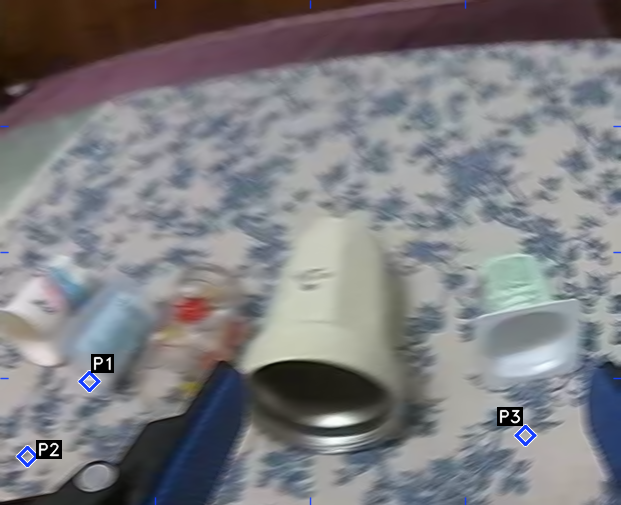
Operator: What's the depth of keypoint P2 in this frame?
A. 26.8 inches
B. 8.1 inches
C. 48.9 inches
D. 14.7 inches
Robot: D
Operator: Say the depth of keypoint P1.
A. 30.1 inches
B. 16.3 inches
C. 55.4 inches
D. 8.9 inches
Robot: B
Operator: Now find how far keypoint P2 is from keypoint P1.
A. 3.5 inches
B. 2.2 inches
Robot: A
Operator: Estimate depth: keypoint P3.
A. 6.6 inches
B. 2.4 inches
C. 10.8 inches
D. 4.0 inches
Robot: C
